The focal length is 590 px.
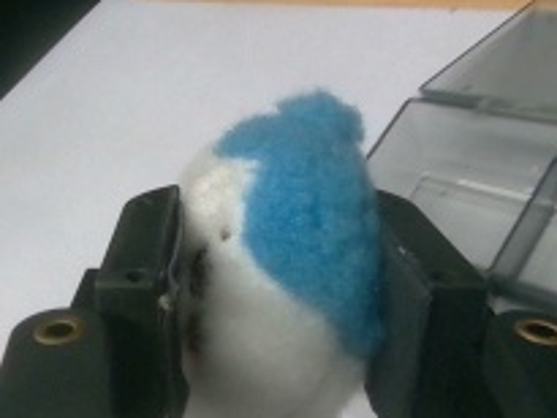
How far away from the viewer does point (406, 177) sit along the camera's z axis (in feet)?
0.921

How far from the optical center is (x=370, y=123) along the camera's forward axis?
0.335m

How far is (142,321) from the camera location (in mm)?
73

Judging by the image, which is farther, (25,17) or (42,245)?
(25,17)

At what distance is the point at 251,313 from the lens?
0.086m

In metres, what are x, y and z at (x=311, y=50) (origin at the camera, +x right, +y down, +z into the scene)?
(0.021, -0.107, 0.403)

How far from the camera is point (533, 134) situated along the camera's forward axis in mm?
246

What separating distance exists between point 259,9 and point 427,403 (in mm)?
425

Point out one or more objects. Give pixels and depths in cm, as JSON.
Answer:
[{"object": "ball", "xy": [289, 275], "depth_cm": 8.5}]

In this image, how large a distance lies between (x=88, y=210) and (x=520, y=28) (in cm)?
28.0

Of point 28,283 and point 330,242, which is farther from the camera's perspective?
point 28,283

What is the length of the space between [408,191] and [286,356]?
210 mm

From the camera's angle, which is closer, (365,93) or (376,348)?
(376,348)

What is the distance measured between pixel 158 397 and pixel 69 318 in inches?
0.62

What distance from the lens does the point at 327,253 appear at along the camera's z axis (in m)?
0.087

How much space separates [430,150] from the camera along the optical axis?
0.935ft

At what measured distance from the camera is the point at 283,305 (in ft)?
0.279

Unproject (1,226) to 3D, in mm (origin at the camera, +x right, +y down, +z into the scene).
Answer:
(-205, 13, 414)
